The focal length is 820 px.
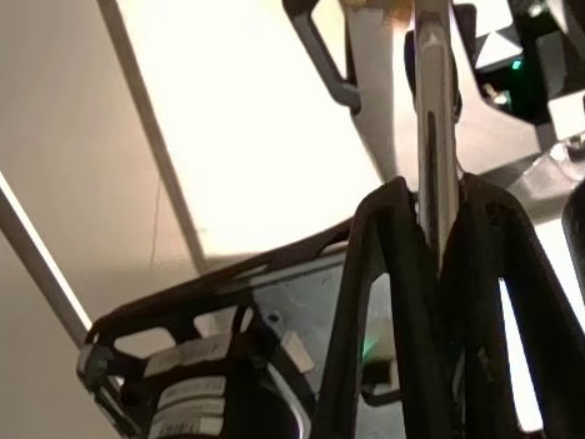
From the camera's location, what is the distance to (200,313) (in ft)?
1.435

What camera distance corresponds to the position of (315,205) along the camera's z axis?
130.9cm

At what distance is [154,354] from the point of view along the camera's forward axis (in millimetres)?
454

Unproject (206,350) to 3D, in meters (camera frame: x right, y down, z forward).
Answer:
(-0.044, 0.069, 0.431)

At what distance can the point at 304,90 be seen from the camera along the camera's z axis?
112.9 centimetres

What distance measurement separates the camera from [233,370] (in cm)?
41.8

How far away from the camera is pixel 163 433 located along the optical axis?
40.3 cm

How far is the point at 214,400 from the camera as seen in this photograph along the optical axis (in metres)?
0.408

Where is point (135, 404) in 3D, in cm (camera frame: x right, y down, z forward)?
(-8.5, 10.1, 44.9)

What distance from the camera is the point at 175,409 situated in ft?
1.357

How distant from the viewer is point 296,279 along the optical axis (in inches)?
16.27

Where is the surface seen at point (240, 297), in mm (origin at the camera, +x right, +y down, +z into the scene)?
(-26, 40, 428)
